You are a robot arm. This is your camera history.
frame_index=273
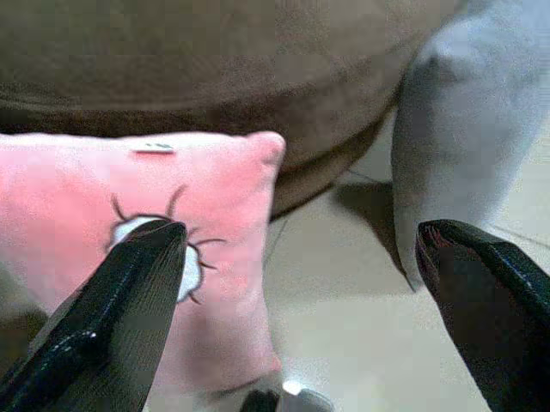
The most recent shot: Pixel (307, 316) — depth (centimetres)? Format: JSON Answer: {"answer_cm": 53.4}
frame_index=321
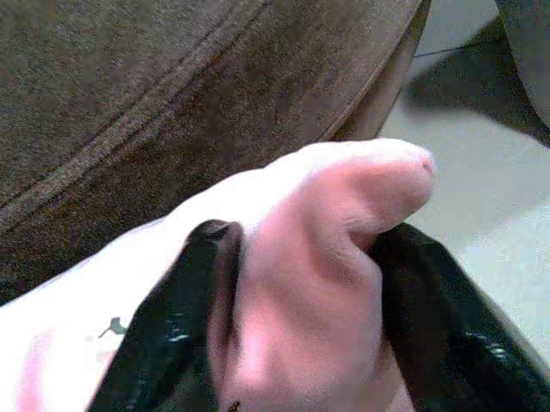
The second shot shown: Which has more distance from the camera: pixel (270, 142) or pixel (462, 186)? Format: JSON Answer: {"answer": "pixel (462, 186)"}
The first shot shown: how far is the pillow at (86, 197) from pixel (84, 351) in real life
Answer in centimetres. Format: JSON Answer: {"answer_cm": 21.9}
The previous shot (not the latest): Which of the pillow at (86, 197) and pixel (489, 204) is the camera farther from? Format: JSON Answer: {"answer": "pixel (489, 204)"}
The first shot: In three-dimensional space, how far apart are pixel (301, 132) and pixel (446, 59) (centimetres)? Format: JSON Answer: {"answer_cm": 13.6}
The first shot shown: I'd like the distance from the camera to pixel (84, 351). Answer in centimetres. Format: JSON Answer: {"answer_cm": 5.6}
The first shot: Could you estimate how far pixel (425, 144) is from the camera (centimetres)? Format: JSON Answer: {"answer_cm": 36.7}
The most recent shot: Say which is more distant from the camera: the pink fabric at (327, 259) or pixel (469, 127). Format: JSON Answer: {"answer": "pixel (469, 127)"}
